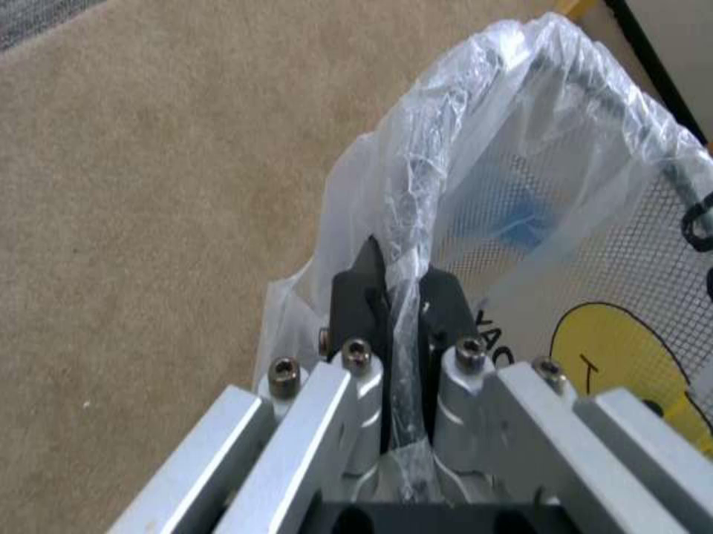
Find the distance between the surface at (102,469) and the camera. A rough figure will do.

~32 cm

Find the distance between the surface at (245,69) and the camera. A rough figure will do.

~49 cm

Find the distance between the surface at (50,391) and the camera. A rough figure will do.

~32 cm

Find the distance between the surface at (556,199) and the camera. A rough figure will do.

~20 cm

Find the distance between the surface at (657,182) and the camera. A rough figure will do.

~18 cm

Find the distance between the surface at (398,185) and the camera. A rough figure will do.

~12 cm

